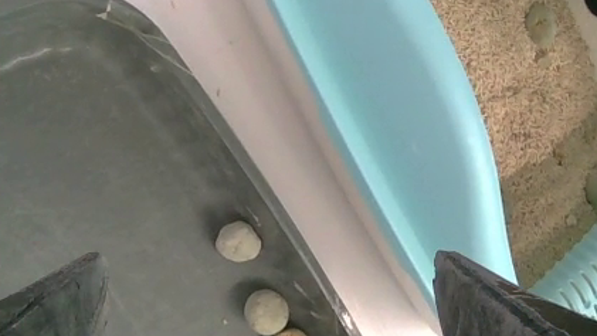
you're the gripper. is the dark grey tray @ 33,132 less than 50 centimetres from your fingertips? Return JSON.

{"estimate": true}

